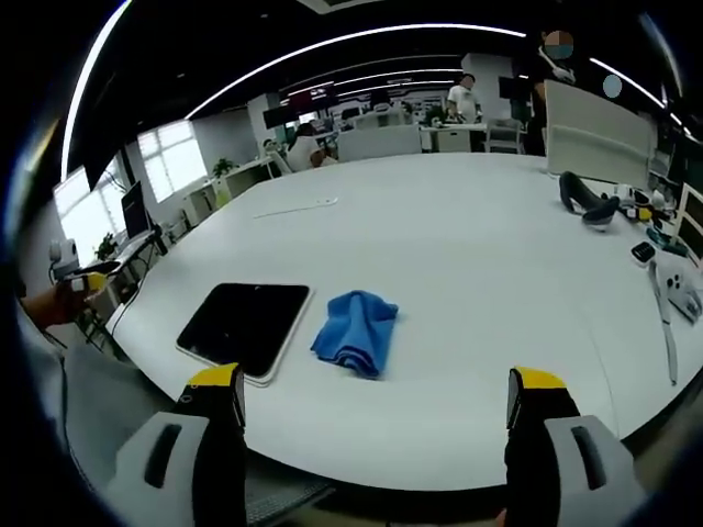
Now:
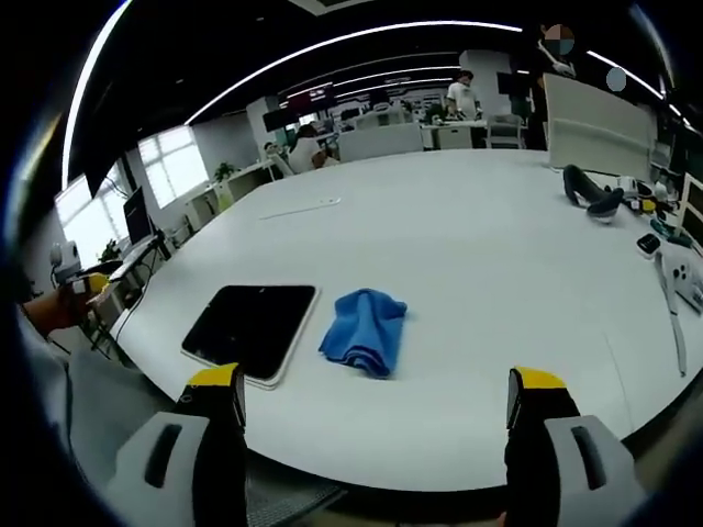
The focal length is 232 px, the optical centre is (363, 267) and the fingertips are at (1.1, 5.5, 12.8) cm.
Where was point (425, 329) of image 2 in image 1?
[417, 331]
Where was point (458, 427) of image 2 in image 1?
[448, 428]
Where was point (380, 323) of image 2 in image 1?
[371, 325]
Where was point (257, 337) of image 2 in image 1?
[251, 335]
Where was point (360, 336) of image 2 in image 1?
[351, 337]
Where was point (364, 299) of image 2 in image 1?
[356, 300]
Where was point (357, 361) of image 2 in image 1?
[347, 361]
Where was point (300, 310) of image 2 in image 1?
[293, 309]
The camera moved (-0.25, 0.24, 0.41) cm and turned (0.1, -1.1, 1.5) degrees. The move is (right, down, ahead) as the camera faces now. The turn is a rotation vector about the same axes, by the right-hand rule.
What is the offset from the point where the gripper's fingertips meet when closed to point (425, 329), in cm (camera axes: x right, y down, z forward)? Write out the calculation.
In image 1: (417, 331)
Lens distortion: small
Without the rotation = (417, 331) rotated by (-0.1, 1.1, -1.5) degrees = (423, 330)
Parallax in x = 423 - 425 = -2 px, too small to triangulate
Depth ~ 23.7 cm
Right of the camera ~ 6.7 cm
Down from the camera ~ 6.7 cm
From the fingertips = (right, down, depth) - fingertips = (6.7, 6.7, 23.7) - (1.1, 5.5, 12.8) = (5.6, 1.2, 10.9) cm
Between the fingers? no
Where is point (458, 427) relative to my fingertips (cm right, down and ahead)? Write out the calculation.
In image 1: (448, 428)
Lens distortion: too large to triangulate
Depth ~ 14.7 cm
Right of the camera ~ 7.9 cm
Down from the camera ~ 13.4 cm
From the fingertips = (right, down, depth) - fingertips = (7.9, 13.4, 14.7) - (1.1, 5.5, 12.8) = (6.8, 7.9, 1.9) cm
Between the fingers? no
